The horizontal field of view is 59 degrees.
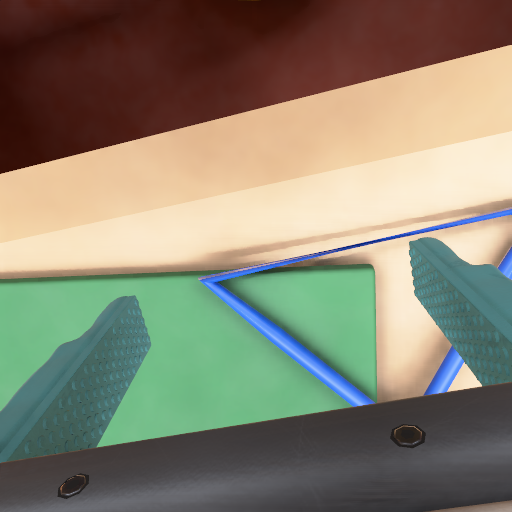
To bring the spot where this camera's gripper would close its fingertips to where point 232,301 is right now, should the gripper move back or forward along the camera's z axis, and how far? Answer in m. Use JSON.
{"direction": "forward", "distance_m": 0.065}

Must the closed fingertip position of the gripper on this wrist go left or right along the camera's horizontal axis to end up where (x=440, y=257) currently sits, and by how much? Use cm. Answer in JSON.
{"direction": "right", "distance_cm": 5.4}

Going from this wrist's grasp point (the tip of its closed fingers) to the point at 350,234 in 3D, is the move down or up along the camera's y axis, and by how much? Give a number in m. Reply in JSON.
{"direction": "up", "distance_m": 0.028}

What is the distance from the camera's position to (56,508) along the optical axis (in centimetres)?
6.5

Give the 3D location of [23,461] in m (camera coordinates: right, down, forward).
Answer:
(-0.040, 0.035, 0.078)

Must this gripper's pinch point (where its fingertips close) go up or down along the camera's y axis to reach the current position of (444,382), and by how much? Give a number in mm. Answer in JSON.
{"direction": "down", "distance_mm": 54}

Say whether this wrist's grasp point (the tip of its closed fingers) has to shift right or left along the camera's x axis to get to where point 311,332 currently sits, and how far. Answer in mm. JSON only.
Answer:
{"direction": "right", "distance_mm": 24}

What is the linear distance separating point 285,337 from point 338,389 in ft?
0.140

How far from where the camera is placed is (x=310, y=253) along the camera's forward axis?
0.258m

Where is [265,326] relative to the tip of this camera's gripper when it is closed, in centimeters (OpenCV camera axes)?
(-0.2, 2.3, 6.6)

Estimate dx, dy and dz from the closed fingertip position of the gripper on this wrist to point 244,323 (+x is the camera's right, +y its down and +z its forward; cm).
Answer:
(-1.4, 2.3, 7.8)

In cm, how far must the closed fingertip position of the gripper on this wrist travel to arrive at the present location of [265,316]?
7.7

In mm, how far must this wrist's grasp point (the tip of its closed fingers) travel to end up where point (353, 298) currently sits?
80

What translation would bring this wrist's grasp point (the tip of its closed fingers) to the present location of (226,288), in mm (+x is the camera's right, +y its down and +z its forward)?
(-24, 2, 73)

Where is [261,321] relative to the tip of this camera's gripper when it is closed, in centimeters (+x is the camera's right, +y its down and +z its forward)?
(-0.4, 2.0, 6.6)

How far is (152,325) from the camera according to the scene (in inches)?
10.69

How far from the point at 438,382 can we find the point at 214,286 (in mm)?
135

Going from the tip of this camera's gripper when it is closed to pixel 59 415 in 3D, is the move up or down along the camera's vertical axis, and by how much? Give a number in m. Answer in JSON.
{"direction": "down", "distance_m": 0.026}

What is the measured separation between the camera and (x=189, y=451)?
0.071m
